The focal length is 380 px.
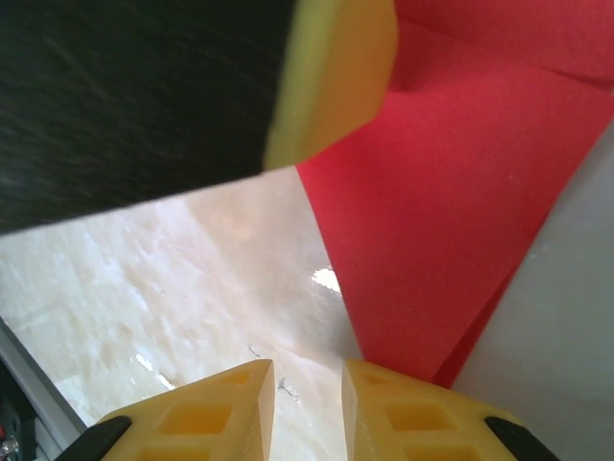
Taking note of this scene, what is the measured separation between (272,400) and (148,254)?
0.089 m

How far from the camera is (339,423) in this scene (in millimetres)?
106

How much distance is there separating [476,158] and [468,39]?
23mm

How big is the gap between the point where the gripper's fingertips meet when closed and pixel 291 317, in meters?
0.021

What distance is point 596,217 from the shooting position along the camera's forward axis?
65mm

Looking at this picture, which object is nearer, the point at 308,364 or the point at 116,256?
the point at 308,364

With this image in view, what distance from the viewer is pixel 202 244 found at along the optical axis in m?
0.130

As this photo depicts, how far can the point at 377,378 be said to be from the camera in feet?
0.261

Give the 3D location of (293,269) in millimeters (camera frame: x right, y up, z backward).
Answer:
(-4, -10, -107)

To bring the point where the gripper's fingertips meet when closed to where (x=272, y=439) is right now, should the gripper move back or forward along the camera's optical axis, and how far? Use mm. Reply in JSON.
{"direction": "forward", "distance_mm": 30}

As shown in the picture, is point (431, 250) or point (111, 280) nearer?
point (431, 250)

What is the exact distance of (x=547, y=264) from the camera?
0.070m

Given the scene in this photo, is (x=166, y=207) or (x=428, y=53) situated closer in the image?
(x=428, y=53)

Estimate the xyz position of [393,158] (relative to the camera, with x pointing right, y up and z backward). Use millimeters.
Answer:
(19, 17, -84)

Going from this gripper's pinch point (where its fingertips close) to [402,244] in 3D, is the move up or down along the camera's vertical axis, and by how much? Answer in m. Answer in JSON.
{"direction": "up", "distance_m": 0.033}

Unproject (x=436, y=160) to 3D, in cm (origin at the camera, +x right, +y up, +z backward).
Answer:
(2.7, 1.5, -7.9)

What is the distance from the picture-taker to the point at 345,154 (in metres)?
0.091

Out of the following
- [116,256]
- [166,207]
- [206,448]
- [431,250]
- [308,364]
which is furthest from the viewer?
[116,256]

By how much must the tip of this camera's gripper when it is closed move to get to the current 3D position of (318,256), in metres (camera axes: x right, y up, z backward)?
(0.002, 0.029, -0.008)

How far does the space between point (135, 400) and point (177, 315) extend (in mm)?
66

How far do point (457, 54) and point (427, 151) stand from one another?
19 mm

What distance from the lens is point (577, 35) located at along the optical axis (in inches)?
2.43

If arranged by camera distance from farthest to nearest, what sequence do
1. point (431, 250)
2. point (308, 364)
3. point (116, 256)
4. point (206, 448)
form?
point (116, 256), point (308, 364), point (431, 250), point (206, 448)

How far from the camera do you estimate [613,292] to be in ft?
0.213

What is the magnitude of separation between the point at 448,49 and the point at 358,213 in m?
0.039

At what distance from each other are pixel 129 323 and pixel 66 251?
0.064 metres

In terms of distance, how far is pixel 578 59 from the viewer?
0.062 metres
